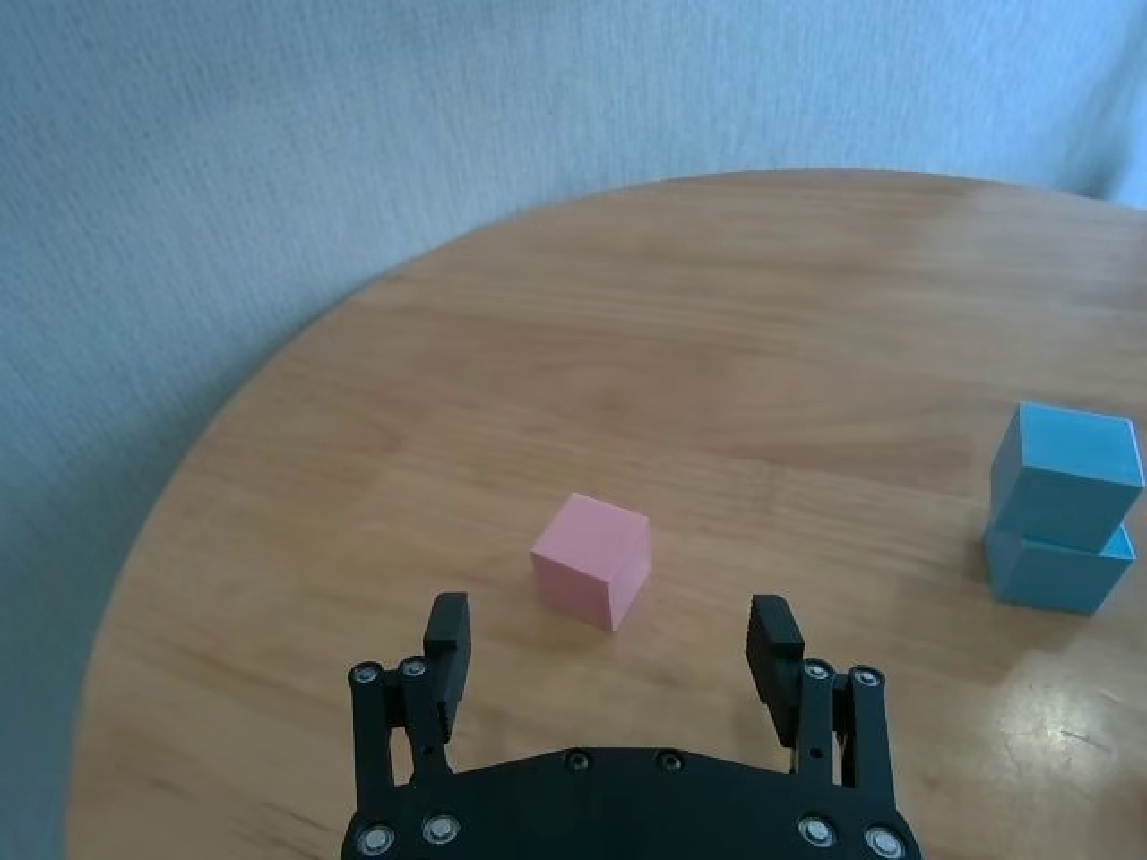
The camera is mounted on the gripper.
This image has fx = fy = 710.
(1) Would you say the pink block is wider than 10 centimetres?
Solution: no
